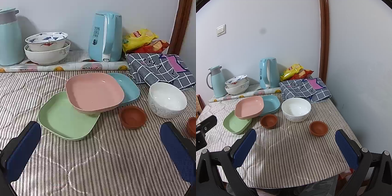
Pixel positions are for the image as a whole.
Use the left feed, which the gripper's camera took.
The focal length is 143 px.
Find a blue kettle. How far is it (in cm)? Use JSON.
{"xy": [105, 36], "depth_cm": 47.7}
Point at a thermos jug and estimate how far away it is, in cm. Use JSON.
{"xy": [7, 36], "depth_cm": 45.5}
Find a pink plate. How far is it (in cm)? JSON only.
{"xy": [94, 92], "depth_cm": 39.1}
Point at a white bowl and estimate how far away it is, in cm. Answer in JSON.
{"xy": [167, 99], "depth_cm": 41.1}
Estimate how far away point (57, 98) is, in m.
0.383
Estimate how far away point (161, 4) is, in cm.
62.0
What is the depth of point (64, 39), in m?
0.513
